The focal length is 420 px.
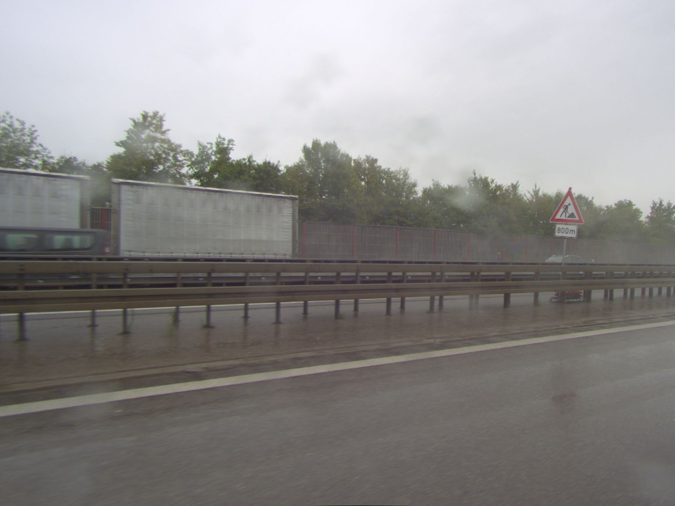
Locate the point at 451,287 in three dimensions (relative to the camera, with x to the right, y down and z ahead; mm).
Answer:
(2784, 817, 9980)

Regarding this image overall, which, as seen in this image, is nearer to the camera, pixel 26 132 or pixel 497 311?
pixel 497 311

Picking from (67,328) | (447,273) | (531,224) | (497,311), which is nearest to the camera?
(67,328)

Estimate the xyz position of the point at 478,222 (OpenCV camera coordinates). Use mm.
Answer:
(13233, -2711, 38108)

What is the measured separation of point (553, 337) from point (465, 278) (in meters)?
4.74

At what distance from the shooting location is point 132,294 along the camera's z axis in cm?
689

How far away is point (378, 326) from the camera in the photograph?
813 centimetres

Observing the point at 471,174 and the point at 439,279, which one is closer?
the point at 439,279

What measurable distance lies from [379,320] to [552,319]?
419 cm

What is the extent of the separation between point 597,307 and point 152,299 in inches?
471

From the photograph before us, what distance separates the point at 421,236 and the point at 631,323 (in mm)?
25581

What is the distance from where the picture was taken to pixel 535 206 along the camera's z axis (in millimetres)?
13136

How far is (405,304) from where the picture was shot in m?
10.6

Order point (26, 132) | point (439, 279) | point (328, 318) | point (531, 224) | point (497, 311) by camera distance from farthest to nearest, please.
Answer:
point (26, 132), point (531, 224), point (439, 279), point (497, 311), point (328, 318)

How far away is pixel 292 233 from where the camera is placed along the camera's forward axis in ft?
67.1

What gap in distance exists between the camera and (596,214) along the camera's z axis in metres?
12.1

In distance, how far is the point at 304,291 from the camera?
8.29 meters

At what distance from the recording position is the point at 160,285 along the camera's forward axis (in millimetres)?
7069

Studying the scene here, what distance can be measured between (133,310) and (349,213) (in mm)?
25499

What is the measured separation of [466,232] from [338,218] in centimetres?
1291

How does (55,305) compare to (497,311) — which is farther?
(497,311)

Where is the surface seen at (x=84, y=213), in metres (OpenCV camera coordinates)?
(-9.60, -1.45, 16.54)

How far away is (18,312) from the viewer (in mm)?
6363
